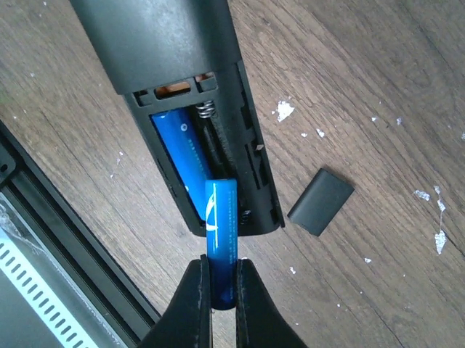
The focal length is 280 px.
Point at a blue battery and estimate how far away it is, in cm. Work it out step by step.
Pixel: (221, 191)
Edges: (221, 180), (221, 309)
Size in pixels = 309 − 180 = 129 px
Real size ≈ 4.2 cm
Distance from the camera = focal length × real size ÷ size in pixels = 280 × 4.2 ÷ 129 = 9.1 cm
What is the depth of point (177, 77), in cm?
7.3
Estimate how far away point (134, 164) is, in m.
0.317
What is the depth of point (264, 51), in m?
0.287
